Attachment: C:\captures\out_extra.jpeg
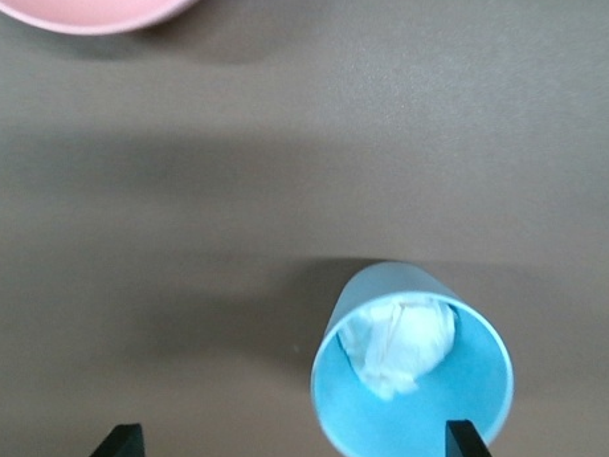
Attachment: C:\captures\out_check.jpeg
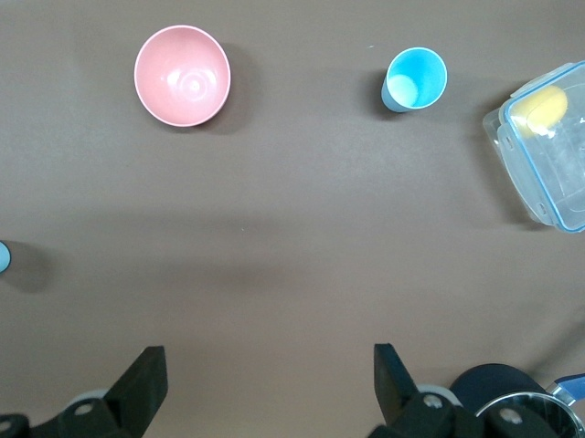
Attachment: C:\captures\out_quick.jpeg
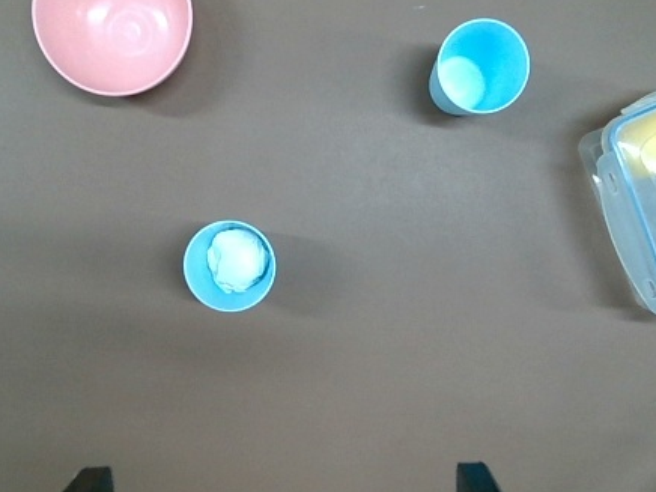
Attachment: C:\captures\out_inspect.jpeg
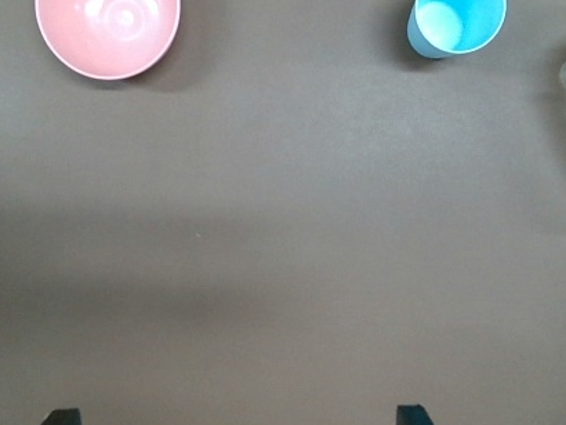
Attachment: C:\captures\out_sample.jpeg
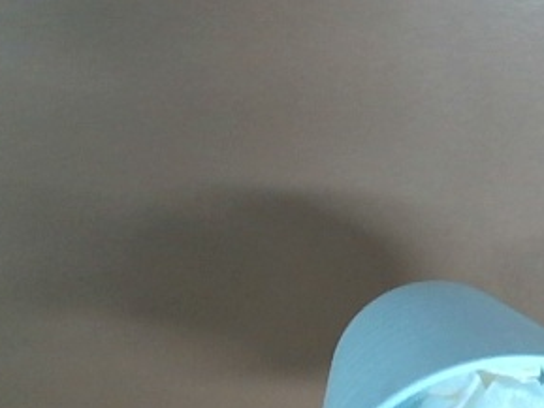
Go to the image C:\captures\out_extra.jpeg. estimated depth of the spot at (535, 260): 25.7 cm
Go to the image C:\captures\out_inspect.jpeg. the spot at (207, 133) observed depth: 55.0 cm
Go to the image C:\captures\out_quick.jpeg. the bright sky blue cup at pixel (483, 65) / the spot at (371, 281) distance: 22.9 cm
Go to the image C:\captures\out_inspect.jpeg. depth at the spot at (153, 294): 56.9 cm
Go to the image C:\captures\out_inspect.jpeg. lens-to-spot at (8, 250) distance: 56.8 cm
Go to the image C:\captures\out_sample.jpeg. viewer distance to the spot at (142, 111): 26.2 cm
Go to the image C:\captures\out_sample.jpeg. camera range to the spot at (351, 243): 26.6 cm
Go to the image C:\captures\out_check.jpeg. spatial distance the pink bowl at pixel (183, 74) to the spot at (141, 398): 50.7 cm
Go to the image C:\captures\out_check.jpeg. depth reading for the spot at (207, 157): 55.1 cm
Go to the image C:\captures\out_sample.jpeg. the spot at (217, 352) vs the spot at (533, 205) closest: the spot at (533, 205)
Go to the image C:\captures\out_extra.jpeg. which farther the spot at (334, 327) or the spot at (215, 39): the spot at (215, 39)
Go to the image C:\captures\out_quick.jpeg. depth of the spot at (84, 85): 51.8 cm
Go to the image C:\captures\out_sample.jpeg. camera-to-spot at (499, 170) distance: 24.9 cm
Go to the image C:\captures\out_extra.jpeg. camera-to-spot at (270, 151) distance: 25.7 cm
